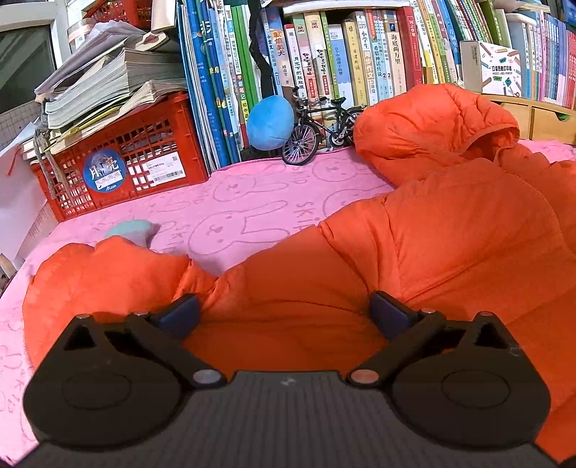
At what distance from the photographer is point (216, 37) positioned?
287 mm

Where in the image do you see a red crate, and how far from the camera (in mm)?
(119, 162), 365 mm

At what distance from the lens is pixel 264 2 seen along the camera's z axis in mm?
269

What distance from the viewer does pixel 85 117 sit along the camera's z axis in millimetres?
273

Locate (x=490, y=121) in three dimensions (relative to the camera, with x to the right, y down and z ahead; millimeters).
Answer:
(257, -141, 246)

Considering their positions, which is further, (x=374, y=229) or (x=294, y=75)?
(x=294, y=75)

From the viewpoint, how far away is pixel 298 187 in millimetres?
309

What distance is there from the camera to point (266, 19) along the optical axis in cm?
29.5

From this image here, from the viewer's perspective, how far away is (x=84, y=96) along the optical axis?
260 mm

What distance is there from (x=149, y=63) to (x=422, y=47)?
44.0 centimetres

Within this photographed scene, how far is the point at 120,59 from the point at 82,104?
0.092m

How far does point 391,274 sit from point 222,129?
12.77 inches

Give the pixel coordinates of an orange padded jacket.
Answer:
(431, 230)

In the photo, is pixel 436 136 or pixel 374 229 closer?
pixel 374 229

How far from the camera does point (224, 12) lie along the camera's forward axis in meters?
0.273

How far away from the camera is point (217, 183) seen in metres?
0.369

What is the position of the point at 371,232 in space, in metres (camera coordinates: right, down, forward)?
(0.051, 0.000, 0.158)

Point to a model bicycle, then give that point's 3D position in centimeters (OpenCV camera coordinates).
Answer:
[316, 130], at (4.1, -14.4, 35.5)

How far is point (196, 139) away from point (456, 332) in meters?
0.382

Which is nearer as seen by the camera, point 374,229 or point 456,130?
point 374,229
